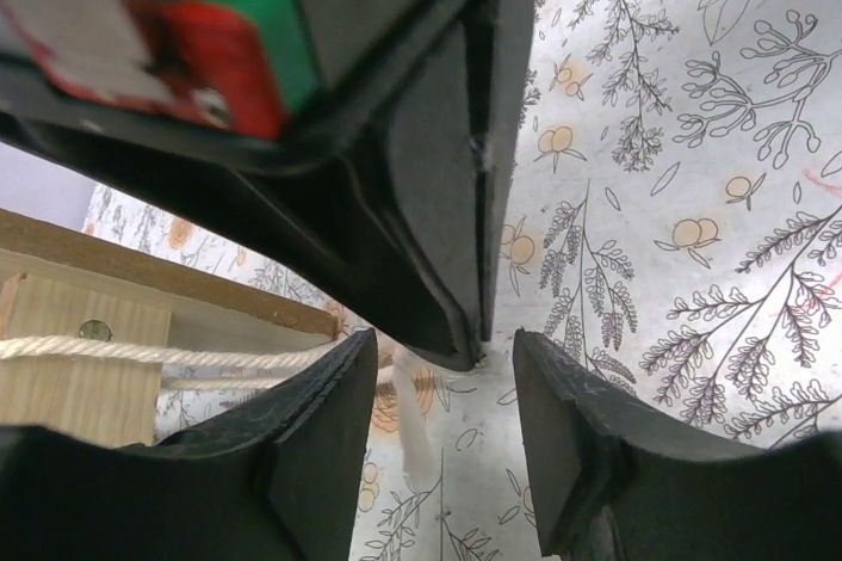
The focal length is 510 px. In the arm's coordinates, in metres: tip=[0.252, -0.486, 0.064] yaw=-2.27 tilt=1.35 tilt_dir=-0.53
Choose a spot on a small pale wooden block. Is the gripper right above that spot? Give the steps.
Small pale wooden block: pixel (85, 396)
Going straight down, the gripper lands at: (443, 344)
Error right in the image ≈ -0.109 m
Error up in the image ≈ -0.012 m
Image right, in the arm's axes = (cos(yaw), sin(yaw)) = (cos(-2.27), sin(-2.27)) = (-0.644, -0.765)
Image up, in the arm's axes = (-sin(yaw), cos(yaw)) = (0.765, -0.644)
Move = error right × image right + error up × image up = -0.109 × (-0.644, -0.765) + (-0.012) × (0.765, -0.644) = (0.061, 0.091) m
Goal = tip + move = (0.252, -0.486) + (0.061, 0.091) = (0.313, -0.395) m
Distance to move = √(0.061² + 0.091²) = 0.110 m
Lined up (within 0.02 m)? 0.110 ≥ 0.02, so no
